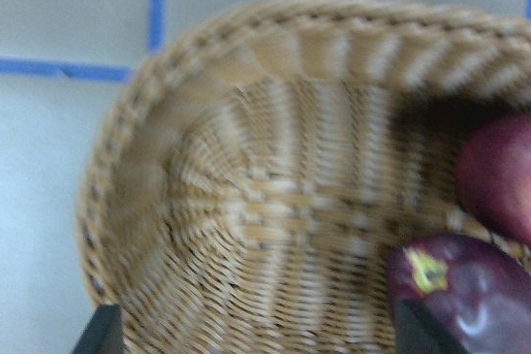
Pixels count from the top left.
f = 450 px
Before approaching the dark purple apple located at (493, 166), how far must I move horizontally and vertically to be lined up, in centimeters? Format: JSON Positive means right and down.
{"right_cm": 13.0, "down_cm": -4.0}
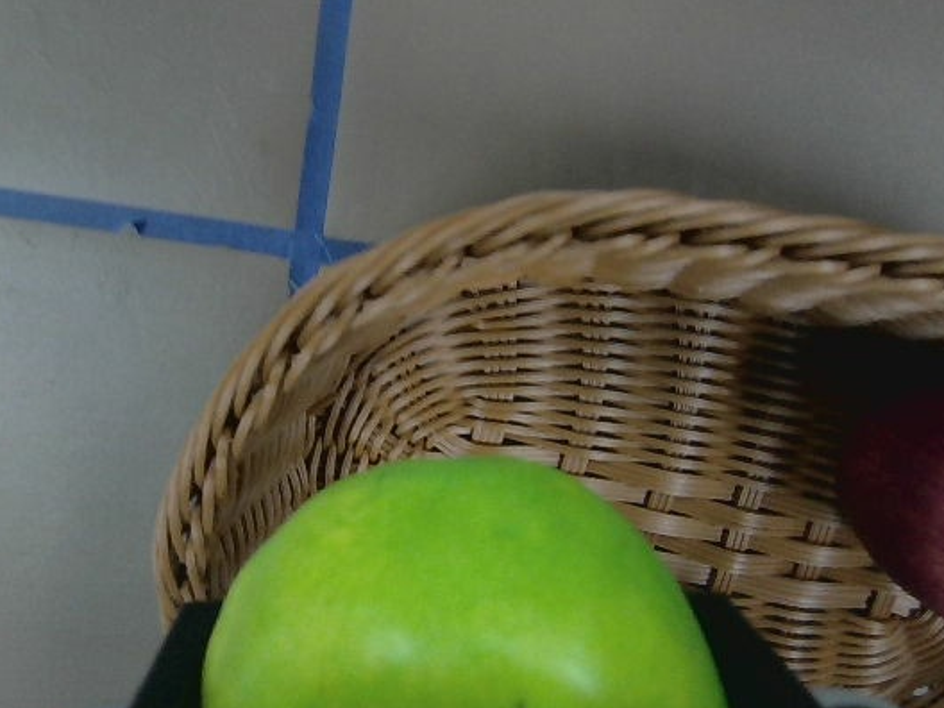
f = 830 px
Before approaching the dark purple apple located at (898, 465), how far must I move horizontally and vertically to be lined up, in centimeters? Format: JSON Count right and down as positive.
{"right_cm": 14.2, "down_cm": -0.5}
